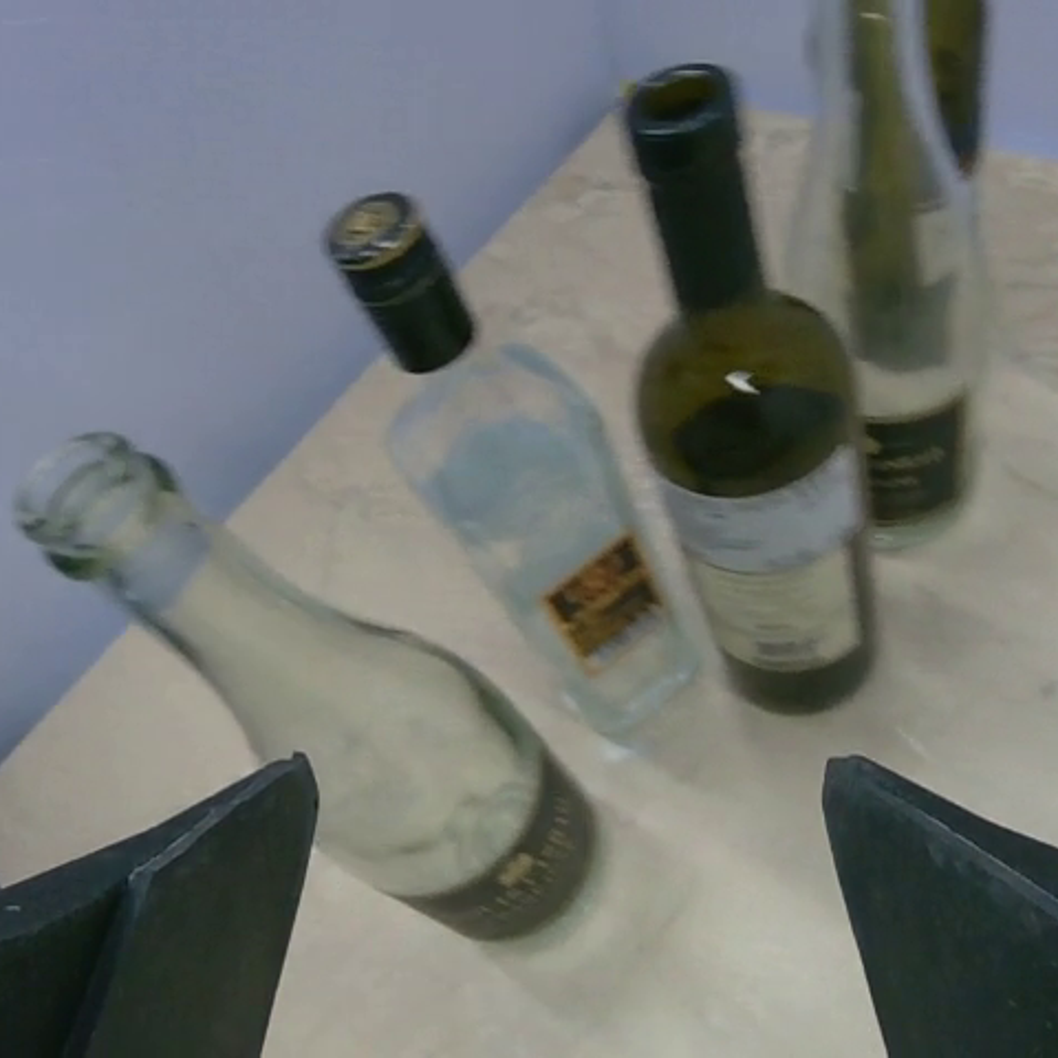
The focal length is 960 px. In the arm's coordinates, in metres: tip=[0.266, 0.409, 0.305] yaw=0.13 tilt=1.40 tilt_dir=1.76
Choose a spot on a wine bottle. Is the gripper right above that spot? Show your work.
Wine bottle: at (743, 375)
Going straight down, the gripper lands: below the picture
Offset right in the picture: about 0.032 m
Offset up in the picture: about 0.151 m
Picture right, in the arm's axes = (cos(yaw), sin(yaw)) = (cos(0.13), sin(0.13)) = (0.992, 0.130)
Picture up, in the arm's axes = (-sin(yaw), cos(yaw)) = (-0.130, 0.992)
Move = offset right * picture right + offset up * picture up = 0.032 * (0.992, 0.130) + 0.151 * (-0.130, 0.992) = (0.012, 0.154) m
Goal = tip + move = (0.266, 0.409) + (0.012, 0.154) = (0.278, 0.563) m
Distance to move = sqrt(0.012^2 + 0.154^2) = 0.154 m
Lined up (within 0.02 m)? 0.154 >= 0.02, so no
